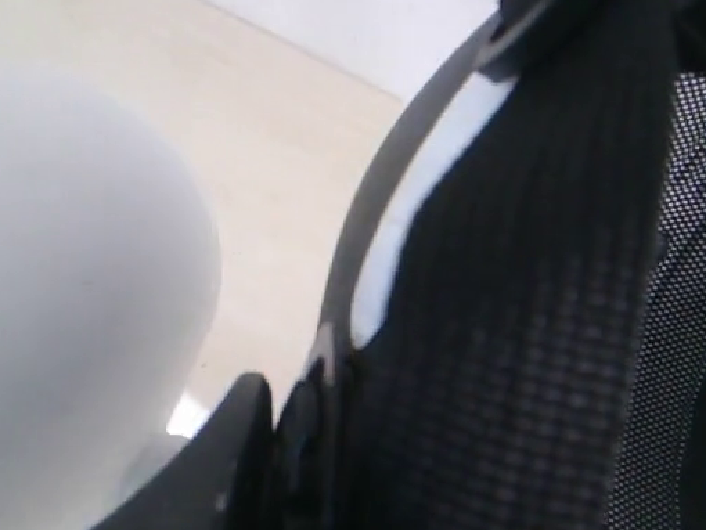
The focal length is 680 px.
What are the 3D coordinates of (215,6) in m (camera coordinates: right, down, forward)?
(-0.150, -0.283, 0.737)

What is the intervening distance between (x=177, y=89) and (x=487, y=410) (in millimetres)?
682

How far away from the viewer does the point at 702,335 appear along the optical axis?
18.8 centimetres

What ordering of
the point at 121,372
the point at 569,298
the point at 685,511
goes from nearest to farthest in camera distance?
the point at 569,298 → the point at 685,511 → the point at 121,372

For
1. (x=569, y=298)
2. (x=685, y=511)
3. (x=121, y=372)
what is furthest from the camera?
(x=121, y=372)

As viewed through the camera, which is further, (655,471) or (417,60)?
(417,60)

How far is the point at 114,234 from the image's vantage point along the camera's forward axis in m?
0.566

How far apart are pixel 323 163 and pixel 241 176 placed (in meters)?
0.079

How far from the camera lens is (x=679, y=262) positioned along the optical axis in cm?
18.3

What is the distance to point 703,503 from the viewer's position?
7.49 inches

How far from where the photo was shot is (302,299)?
0.578 meters

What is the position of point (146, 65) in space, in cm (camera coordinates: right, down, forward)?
(-21.5, -20.7, 70.2)

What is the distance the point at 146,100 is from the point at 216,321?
0.852 ft

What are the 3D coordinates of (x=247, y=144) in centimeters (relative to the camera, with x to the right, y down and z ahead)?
(-10.3, -11.8, 66.0)

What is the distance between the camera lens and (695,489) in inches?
7.52

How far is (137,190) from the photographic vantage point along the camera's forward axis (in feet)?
1.963

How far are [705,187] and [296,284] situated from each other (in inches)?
17.14

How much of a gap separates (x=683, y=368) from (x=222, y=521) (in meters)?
0.157

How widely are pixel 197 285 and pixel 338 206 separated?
149 millimetres

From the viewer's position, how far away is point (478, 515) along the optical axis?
2.43 inches

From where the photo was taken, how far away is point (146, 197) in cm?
59.8

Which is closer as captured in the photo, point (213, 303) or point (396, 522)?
point (396, 522)
